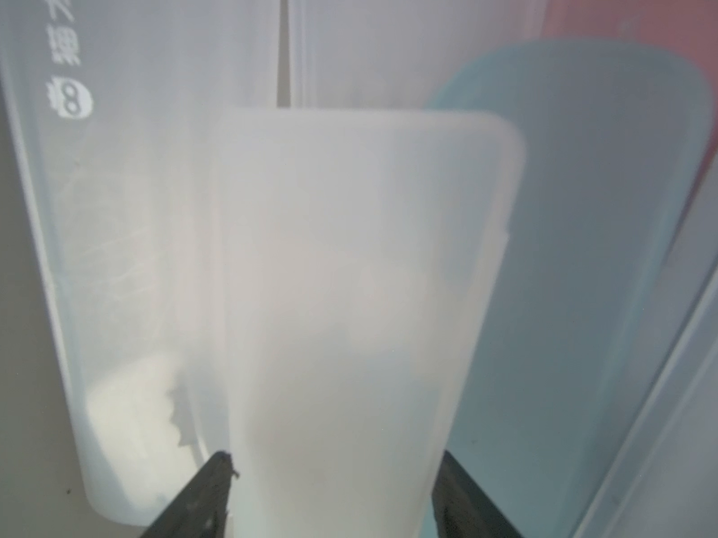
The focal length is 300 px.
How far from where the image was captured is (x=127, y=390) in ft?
0.365

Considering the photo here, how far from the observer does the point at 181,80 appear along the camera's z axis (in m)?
0.090

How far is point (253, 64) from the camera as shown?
0.096 meters

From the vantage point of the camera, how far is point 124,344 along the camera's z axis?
10.6cm

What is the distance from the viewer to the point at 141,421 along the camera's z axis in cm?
11.7

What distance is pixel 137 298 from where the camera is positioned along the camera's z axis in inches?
4.10

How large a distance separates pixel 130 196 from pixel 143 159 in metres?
0.012

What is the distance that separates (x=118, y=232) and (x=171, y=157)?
3.0 cm

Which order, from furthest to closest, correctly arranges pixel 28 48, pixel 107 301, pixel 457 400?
pixel 457 400
pixel 107 301
pixel 28 48

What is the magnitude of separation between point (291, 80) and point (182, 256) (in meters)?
0.069

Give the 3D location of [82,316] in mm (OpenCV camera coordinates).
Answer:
(-96, 15, 95)

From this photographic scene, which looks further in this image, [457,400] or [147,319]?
[457,400]

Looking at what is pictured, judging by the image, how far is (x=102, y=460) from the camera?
111 millimetres

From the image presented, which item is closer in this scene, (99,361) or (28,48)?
(28,48)

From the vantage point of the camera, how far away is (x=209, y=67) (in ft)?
0.302

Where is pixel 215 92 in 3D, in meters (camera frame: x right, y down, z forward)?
(-0.047, -0.053, 0.096)

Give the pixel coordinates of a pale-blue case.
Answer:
(583,233)

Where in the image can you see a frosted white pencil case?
[350,279]

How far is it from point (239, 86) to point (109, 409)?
0.406 feet
